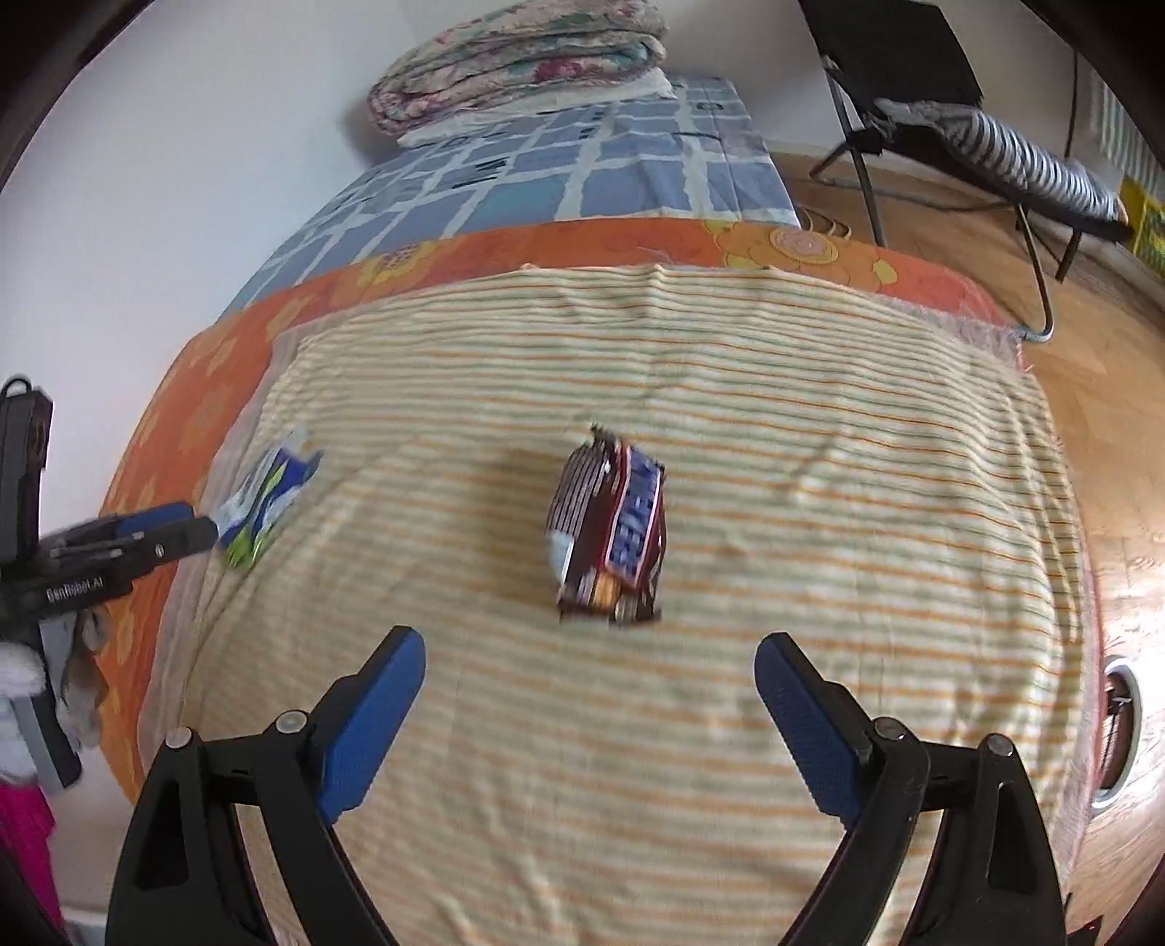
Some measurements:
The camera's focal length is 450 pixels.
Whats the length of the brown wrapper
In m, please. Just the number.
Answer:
0.075
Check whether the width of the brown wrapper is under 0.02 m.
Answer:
no
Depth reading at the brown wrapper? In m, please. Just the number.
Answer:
0.179
